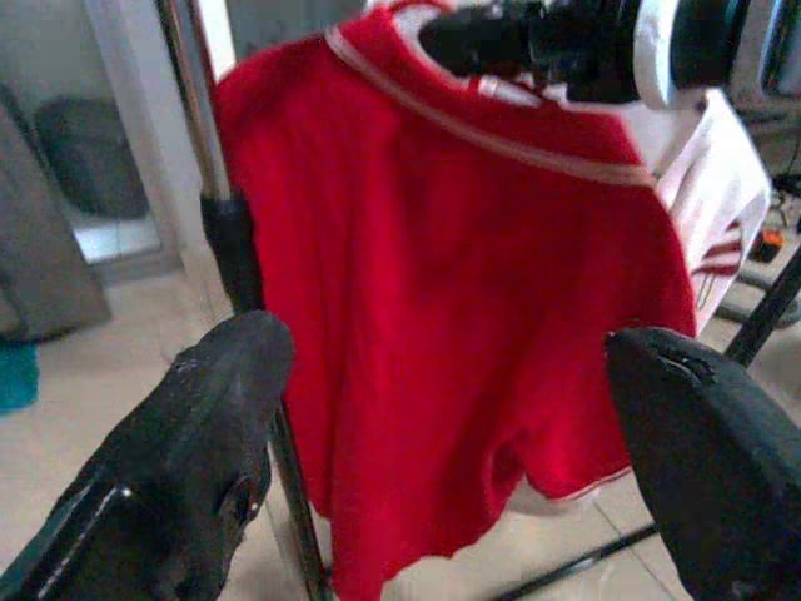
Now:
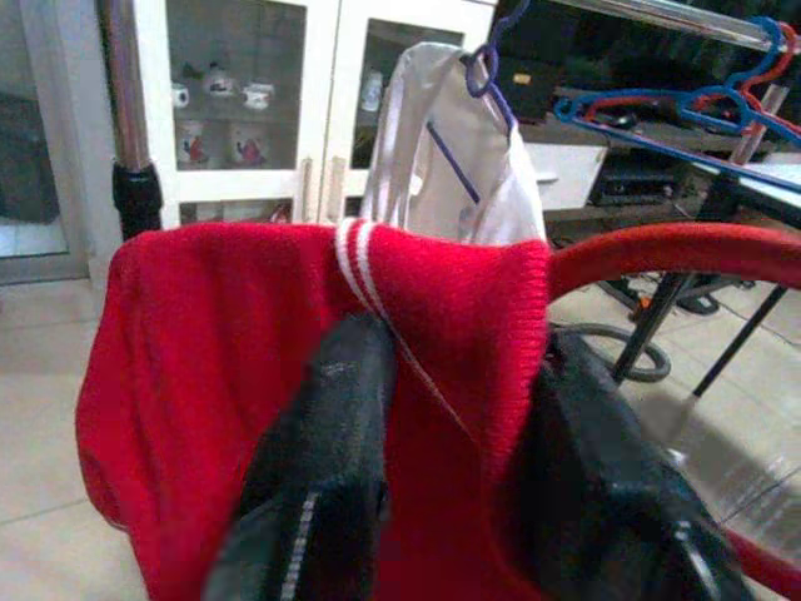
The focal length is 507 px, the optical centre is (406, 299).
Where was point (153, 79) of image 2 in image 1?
[220, 68]
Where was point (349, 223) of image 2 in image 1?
moved
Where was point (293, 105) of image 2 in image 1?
hidden
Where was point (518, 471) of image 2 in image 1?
on the gripper
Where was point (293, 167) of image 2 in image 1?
hidden
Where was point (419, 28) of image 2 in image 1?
out of view
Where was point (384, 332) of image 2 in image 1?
on the gripper
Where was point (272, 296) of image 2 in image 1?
moved
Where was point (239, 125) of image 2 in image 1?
hidden
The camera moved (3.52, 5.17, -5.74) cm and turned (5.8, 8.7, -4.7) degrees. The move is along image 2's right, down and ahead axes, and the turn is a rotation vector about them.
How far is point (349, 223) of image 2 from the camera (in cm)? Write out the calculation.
Same point in image 1: it moved, so can't triangulate
Depth by eye ≈ 9.7 cm
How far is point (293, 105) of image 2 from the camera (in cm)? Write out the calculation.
Same point in image 1: hidden, so can't triangulate
Depth by eye ≈ 99.3 cm
